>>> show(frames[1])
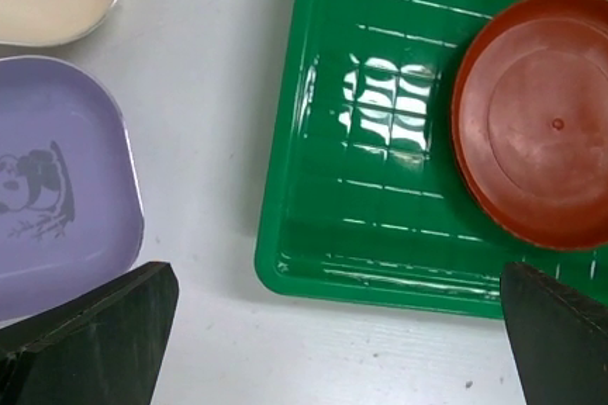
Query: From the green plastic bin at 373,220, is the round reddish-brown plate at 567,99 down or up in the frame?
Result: up
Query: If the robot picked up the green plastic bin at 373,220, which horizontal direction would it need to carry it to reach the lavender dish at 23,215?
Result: left
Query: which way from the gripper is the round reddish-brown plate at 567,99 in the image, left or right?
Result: right
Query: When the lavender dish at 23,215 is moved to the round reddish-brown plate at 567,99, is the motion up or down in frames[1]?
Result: up
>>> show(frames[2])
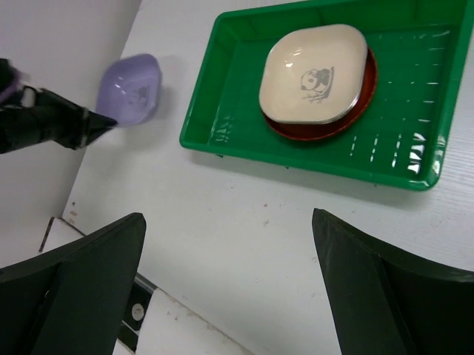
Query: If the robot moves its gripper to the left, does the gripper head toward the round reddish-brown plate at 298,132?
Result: no
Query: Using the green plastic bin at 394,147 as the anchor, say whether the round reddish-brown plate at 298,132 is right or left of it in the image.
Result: left
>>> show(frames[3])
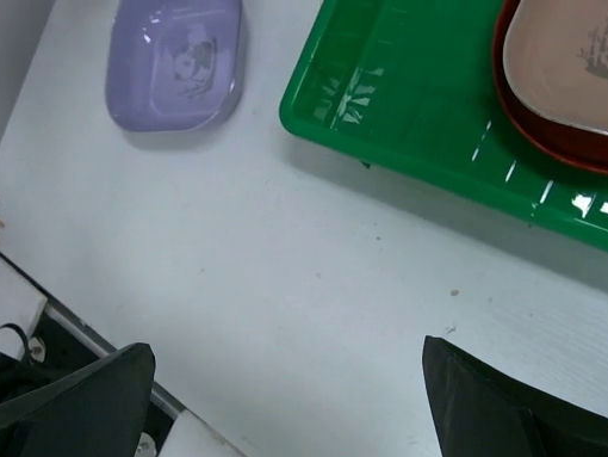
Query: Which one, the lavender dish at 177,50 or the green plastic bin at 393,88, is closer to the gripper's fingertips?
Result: the green plastic bin
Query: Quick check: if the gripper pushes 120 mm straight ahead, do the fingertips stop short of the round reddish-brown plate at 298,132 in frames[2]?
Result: yes
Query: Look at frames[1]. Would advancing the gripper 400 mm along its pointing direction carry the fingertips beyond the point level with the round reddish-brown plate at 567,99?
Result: yes
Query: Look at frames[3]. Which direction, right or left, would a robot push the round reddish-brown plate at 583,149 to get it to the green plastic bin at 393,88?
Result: left
